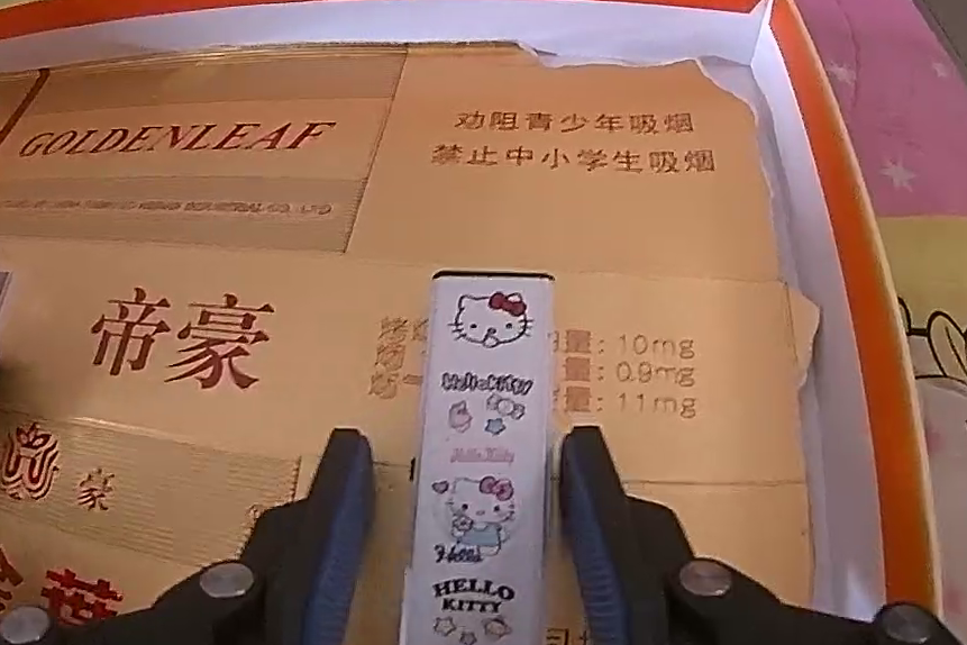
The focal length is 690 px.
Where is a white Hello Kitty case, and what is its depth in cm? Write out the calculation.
Pixel: (487, 474)
Opposite edges: (415, 471), (549, 477)
Apparent size = √((549 − 415)² + (477 − 471)²) = 134 px
Real size ≈ 2.4 cm
Depth = focal length × real size / apparent size = 690 × 2.4 / 134 = 12.4 cm
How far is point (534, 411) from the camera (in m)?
0.123
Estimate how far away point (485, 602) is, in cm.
10.6
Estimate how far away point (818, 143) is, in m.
0.148
